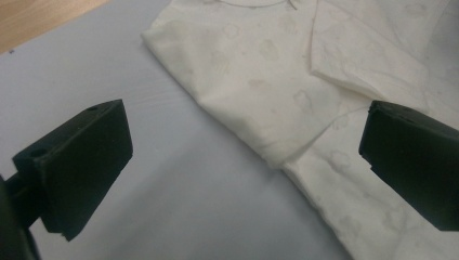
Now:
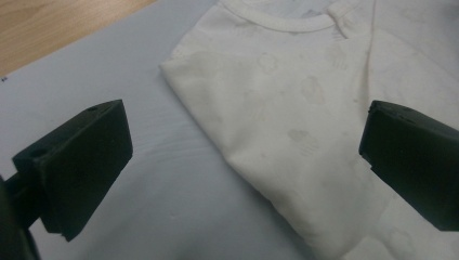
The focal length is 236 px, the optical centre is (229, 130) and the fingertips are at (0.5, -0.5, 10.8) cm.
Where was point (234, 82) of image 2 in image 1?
[203, 44]
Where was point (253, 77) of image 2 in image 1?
[219, 41]
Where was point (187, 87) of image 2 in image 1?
[164, 49]
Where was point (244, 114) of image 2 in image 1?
[211, 68]
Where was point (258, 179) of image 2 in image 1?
[223, 113]
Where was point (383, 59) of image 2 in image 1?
[325, 22]
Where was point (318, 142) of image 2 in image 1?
[272, 86]
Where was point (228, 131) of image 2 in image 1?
[198, 80]
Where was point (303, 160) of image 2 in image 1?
[259, 98]
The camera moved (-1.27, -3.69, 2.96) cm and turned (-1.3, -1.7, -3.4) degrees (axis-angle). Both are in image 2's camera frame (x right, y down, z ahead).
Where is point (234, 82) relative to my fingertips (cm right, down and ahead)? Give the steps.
Same point in image 1: (203, 44)
Lens distortion: small
With the camera's turn undone = (203, 44) rotated by (1.3, 1.7, 3.4) degrees = (215, 37)
Parallax in y = 37 - 82 = -45 px
Pixels from centre = 37 - 130 = -93 px
Depth = (focal length * move down - pixels from centre * move ahead) / parallax = (236 * (-3.69) - (-93) * 2.96) / (-45) = (-870.84 - (-275.28)) / (-45) = -595.56 / (-45) = 13.2 cm
Right of the camera = (x - centre x) * depth / focal length = (234 - 229) * 13.2 / 236 = 0.3 cm
Down from the camera = (y - centre y) * depth / focal length = (82 - 130) * 13.2 / 236 = -2.7 cm
Offset = (right, down, depth) - fingertips = (0.3, -2.7, 13.2) - (0.5, -0.5, 10.8) = (-0.2, -2.2, 2.4) cm
Between the fingers? no
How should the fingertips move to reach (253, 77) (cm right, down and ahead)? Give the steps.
Same point in image 1: (219, 41)
Lens distortion: small
With the camera's turn undone = (219, 41) rotated by (1.3, 1.7, 3.4) degrees = (231, 35)
Parallax in y = 35 - 77 = -42 px
Pixels from centre = 35 - 130 = -95 px
Depth = (focal length * move down - pixels from centre * move ahead) / parallax = (236 * (-3.69) - (-95) * 2.96) / (-42) = (-870.84 - (-281.2)) / (-42) = -589.64 / (-42) = 14.0 cm
Right of the camera = (x - centre x) * depth / focal length = (253 - 229) * 14.0 / 236 = 1.4 cm
Down from the camera = (y - centre y) * depth / focal length = (77 - 130) * 14.0 / 236 = -3.1 cm
Offset = (right, down, depth) - fingertips = (1.4, -3.1, 14.0) - (0.5, -0.5, 10.8) = (0.9, -2.6, 3.2) cm
Between the fingers? no
